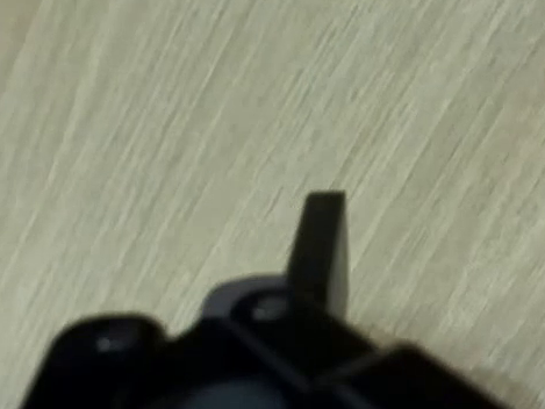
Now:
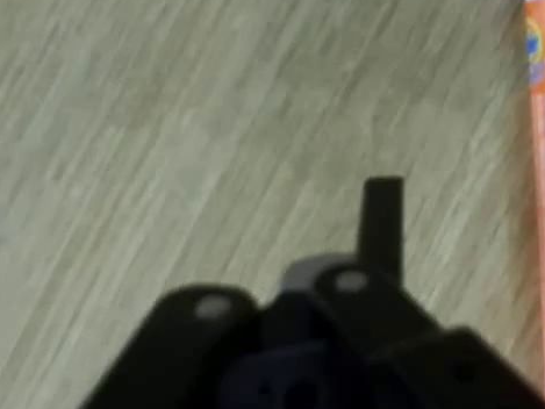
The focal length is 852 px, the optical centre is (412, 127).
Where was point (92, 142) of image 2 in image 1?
[375, 78]
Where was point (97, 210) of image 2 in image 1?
[376, 118]
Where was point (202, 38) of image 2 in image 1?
[444, 19]
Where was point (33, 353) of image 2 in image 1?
hidden
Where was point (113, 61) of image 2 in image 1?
[389, 30]
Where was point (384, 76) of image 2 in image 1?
out of view
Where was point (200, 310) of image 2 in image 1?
on the gripper
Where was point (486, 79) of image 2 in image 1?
out of view
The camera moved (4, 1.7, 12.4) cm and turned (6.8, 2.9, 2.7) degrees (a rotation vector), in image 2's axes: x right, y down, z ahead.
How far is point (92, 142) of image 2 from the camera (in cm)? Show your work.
In image 1: (375, 78)
Lens distortion: small
With the camera's turn undone = (375, 78) rotated by (-6.8, -2.9, -2.7) degrees = (332, 182)
Parallax in x = 332 − 92 = 240 px
Pixels from centre = 332 − 412 = -80 px
Depth = (focal length × move right − pixels from centre × move ahead) / parallax = (852 × 4 − (-80) × 12.4) / 240 = (3408 − (-992)) / 240 = 4400 / 240 = 18.3 cm
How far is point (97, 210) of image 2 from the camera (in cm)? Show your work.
In image 1: (376, 118)
Lens distortion: small
With the camera's turn undone = (376, 118) rotated by (-6.8, -2.9, -2.7) degrees = (334, 222)
Parallax in x = 334 − 97 = 237 px
Pixels from centre = 334 − 412 = -78 px
Depth = (focal length × move right − pixels from centre × move ahead) / parallax = (852 × 4 − (-78) × 12.4) / 237 = (3408 − (-967.2)) / 237 = 4375.2 / 237 = 18.5 cm
